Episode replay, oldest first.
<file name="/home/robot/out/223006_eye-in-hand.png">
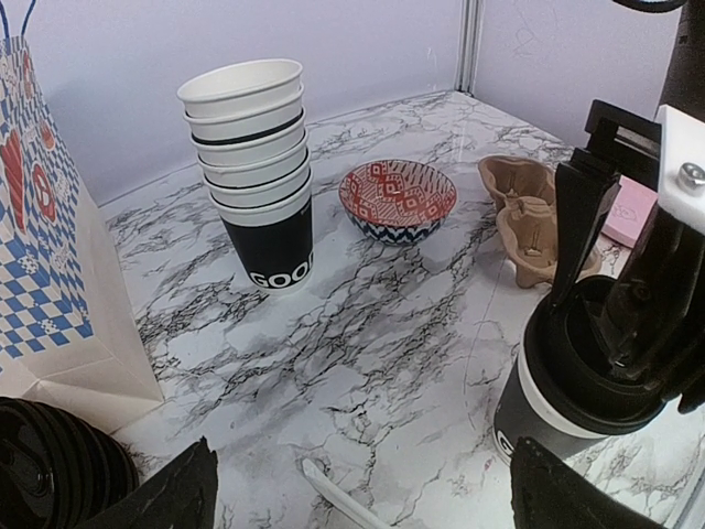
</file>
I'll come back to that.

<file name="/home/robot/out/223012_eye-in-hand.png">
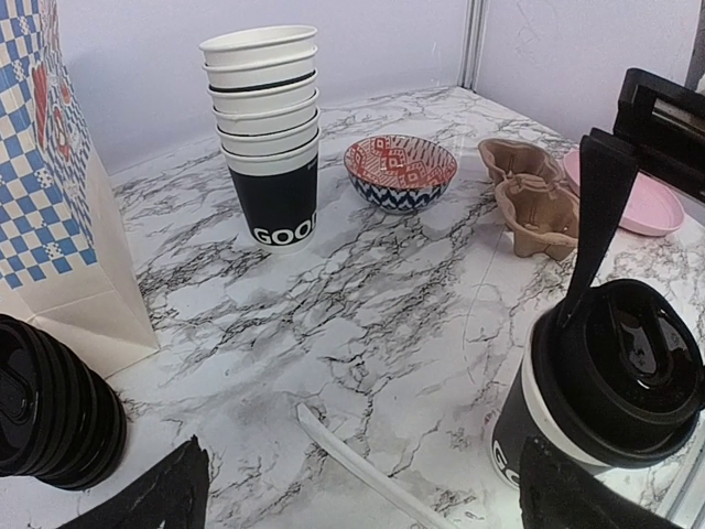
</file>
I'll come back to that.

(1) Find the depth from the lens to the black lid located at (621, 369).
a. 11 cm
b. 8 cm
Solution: a. 11 cm
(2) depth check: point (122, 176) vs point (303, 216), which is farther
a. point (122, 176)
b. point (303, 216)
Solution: a. point (122, 176)
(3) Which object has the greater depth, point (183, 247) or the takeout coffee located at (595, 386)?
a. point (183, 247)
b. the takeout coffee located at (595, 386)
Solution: a. point (183, 247)
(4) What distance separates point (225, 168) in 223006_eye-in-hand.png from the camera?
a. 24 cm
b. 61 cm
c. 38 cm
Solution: a. 24 cm
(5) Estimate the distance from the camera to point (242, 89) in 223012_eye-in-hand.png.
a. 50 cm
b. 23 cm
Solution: b. 23 cm
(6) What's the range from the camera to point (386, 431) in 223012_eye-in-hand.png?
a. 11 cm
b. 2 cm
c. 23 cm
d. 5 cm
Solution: c. 23 cm
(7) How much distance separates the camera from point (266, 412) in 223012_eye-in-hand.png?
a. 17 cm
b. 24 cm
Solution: b. 24 cm
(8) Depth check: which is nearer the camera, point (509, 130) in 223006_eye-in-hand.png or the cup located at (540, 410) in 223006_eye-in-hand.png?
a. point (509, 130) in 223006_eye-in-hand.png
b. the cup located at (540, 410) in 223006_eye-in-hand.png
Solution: b. the cup located at (540, 410) in 223006_eye-in-hand.png
